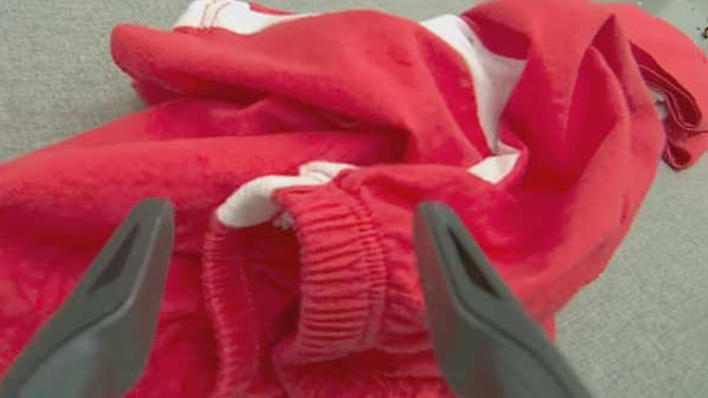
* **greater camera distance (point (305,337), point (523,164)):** point (523,164)
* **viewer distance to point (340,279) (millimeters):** 117
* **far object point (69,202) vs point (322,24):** point (322,24)
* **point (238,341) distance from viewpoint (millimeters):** 129
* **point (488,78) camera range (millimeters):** 179
